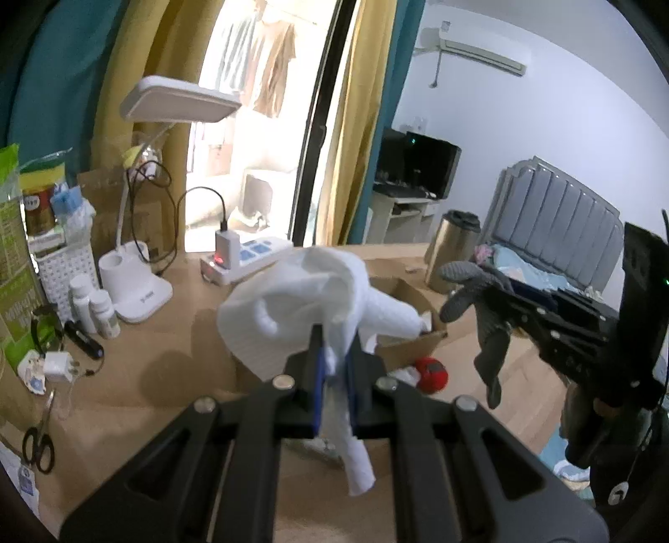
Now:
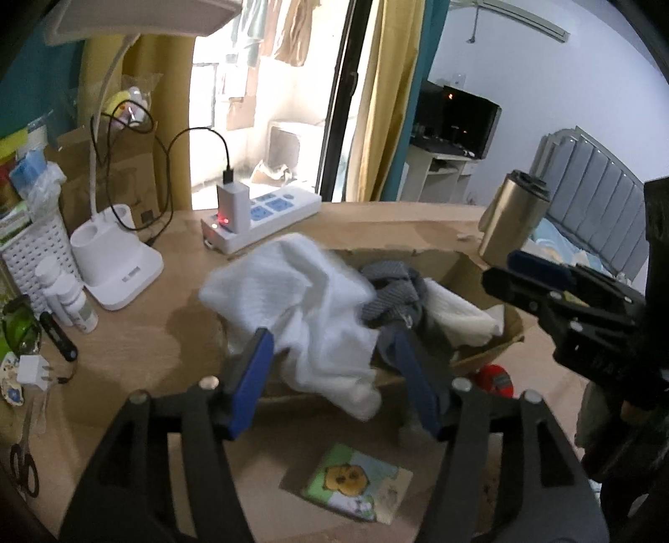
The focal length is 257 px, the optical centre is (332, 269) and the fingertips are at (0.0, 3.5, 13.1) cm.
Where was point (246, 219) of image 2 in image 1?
[237, 259]
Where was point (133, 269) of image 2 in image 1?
[149, 292]
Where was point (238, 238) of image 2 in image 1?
[231, 274]
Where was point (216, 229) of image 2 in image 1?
[213, 266]
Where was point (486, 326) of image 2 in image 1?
[416, 323]
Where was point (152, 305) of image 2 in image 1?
[165, 321]
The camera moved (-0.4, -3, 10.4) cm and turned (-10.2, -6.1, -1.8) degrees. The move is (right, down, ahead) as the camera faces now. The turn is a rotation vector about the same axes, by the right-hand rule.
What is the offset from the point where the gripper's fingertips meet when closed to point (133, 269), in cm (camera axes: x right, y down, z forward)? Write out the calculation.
Same point in image 1: (149, 292)
Lens distortion: too large to triangulate
Depth by eye ≈ 24.0 cm
Right of the camera ≈ -24.0 cm
Down from the camera ≈ -0.1 cm
Offset = (right, down, depth) − fingertips = (-24.0, -0.1, 24.0) − (0.0, 3.5, 13.1) = (-24.0, -3.6, 10.9) cm
Between the fingers? no
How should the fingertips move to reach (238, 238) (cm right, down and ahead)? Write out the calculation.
Same point in image 1: (231, 274)
Lens distortion: too large to triangulate
Depth by eye ≈ 30.9 cm
Right of the camera ≈ -11.9 cm
Down from the camera ≈ -4.0 cm
Offset = (right, down, depth) − fingertips = (-11.9, -4.0, 30.9) − (0.0, 3.5, 13.1) = (-11.9, -7.5, 17.8) cm
Between the fingers? no
